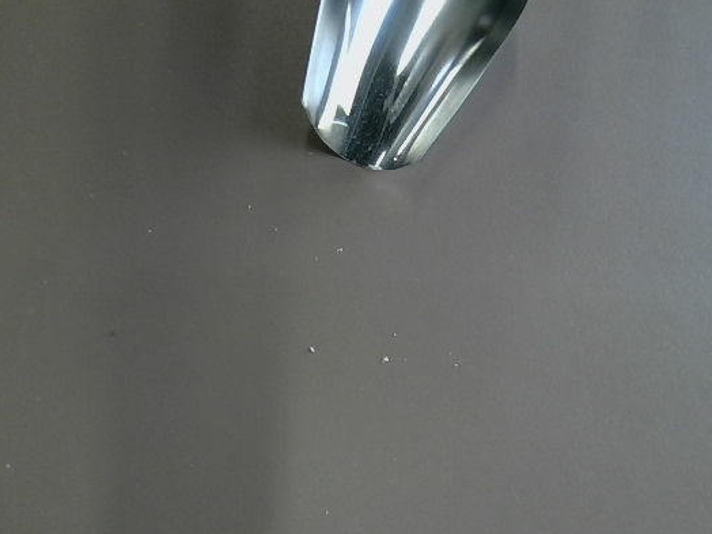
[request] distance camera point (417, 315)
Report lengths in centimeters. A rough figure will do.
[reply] It's roughly 34 centimeters from the lens.
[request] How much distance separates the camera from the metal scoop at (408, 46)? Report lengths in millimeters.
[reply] The camera is 316 millimeters from the metal scoop at (408, 46).
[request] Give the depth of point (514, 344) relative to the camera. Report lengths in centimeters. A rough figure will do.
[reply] It's roughly 33 centimeters from the lens.
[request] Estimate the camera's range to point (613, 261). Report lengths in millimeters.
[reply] Close to 333 millimeters.
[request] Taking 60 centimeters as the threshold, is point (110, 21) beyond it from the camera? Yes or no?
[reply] No
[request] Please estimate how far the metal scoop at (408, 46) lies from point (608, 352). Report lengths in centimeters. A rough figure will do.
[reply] It's about 19 centimeters.
